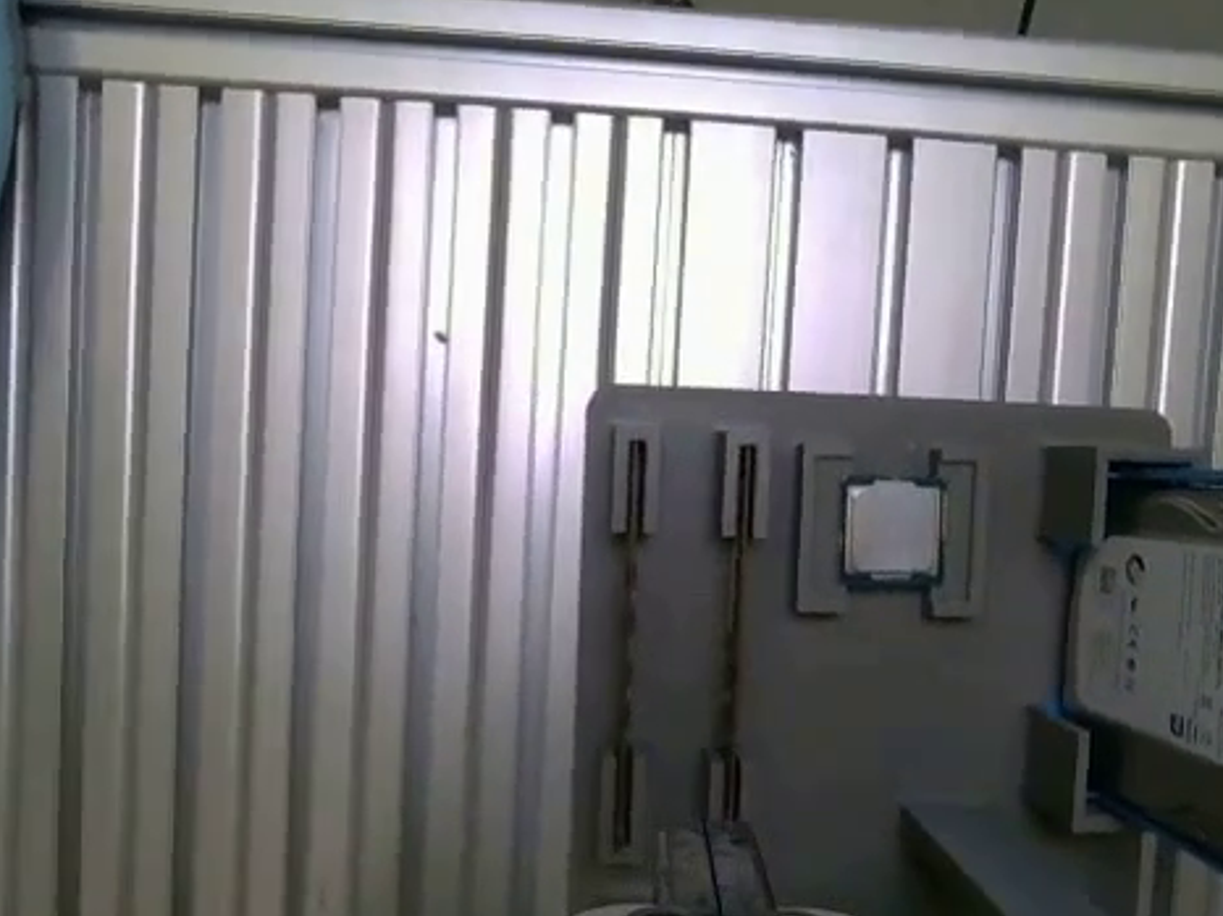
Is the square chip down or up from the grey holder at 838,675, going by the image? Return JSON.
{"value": "up"}
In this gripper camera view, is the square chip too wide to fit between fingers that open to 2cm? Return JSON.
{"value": true}
